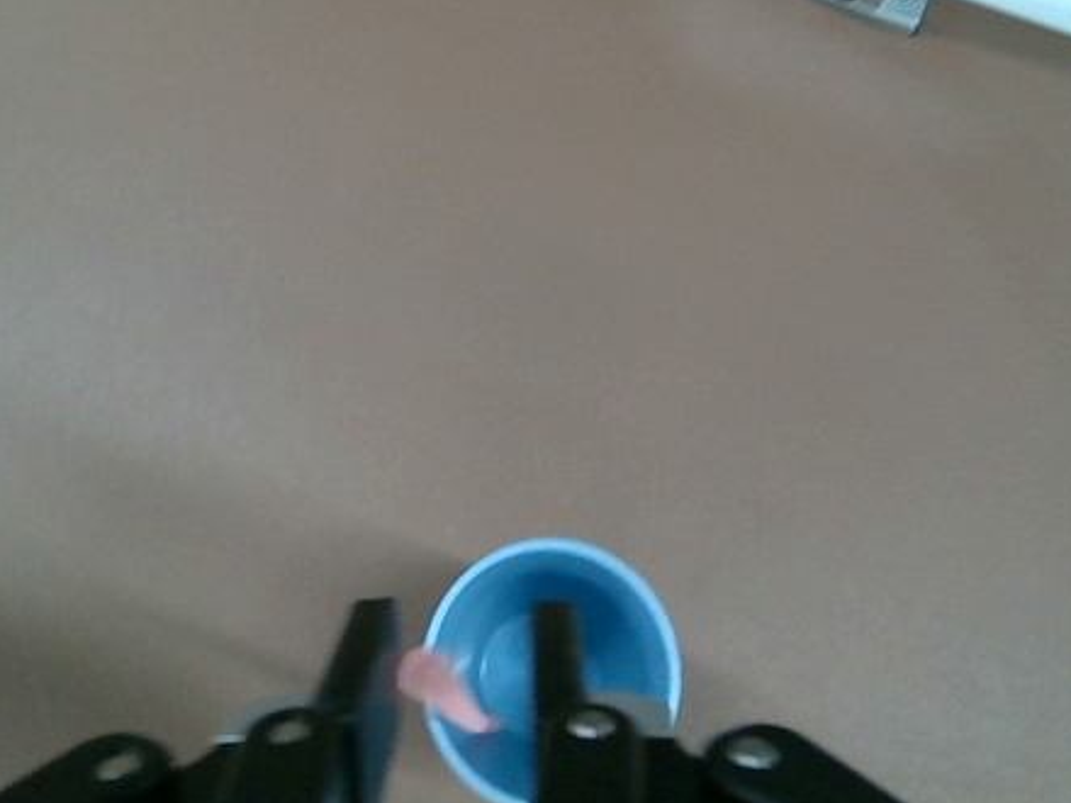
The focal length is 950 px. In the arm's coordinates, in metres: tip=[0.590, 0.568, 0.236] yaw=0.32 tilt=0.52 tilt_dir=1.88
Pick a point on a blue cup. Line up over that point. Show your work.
Blue cup: pixel (483, 621)
Going straight down, the gripper lands at: (493, 680)
Offset right in the image ≈ -0.003 m
Offset up in the image ≈ 0.021 m
Image right, in the arm's axes = (cos(yaw), sin(yaw)) = (cos(0.32), sin(0.32)) = (0.949, 0.315)
Image up, in the arm's axes = (-sin(yaw), cos(yaw)) = (-0.315, 0.949)
Move = offset right × image right + offset up × image up = -0.003 × (0.949, 0.315) + 0.021 × (-0.315, 0.949) = (-0.009, 0.019) m
New position = tip + move = (0.590, 0.568) + (-0.009, 0.019) = (0.581, 0.587) m
Length of the move = √((-0.009)² + 0.019²) = 0.021 m
Lined up already (within 0.02 m)? 0.021 ≥ 0.02, so no
